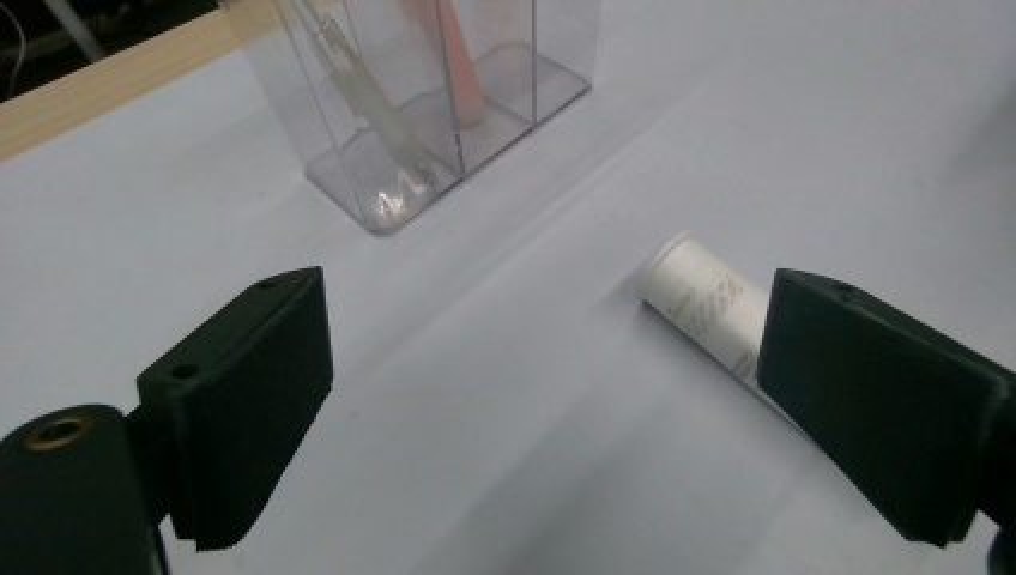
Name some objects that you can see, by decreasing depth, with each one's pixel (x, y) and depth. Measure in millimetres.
pink pen: [468, 92], 187 mm
clear plastic organizer: [386, 106], 167 mm
white cylindrical tube: [686, 283], 154 mm
clear pen: [351, 77], 152 mm

